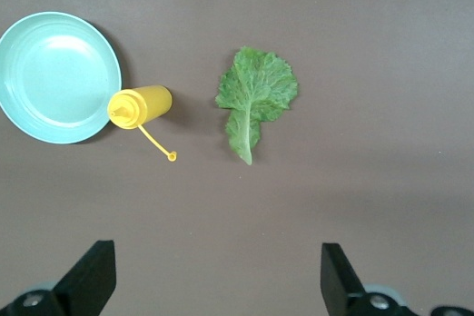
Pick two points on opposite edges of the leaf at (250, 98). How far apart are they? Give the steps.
Real size ≈ 13.9 cm
Opposite edges: (227, 133), (278, 57)
Size in pixels = √((278 − 227)² + (133 − 57)²) = 92 px
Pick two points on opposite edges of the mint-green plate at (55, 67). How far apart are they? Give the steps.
Real size ≈ 19.8 cm
Opposite edges: (31, 135), (78, 18)
Size in pixels = √((78 − 31)² + (135 − 18)²) = 126 px
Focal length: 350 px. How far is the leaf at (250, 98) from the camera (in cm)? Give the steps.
Distance from the camera = focal length × real size / size in pixels = 350 × 13.9 / 92 = 52.9 cm
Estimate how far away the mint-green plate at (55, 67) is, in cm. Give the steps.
Distance from the camera = focal length × real size / size in pixels = 350 × 19.8 / 126 = 55.0 cm
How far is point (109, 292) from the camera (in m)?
0.145
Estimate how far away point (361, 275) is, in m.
0.592
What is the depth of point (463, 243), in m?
0.578
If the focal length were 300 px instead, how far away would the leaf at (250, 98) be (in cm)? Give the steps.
Distance from the camera = focal length × real size / size in pixels = 300 × 13.9 / 92 = 45.3 cm
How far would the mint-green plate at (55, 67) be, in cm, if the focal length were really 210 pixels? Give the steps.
Distance from the camera = focal length × real size / size in pixels = 210 × 19.8 / 126 = 33.0 cm
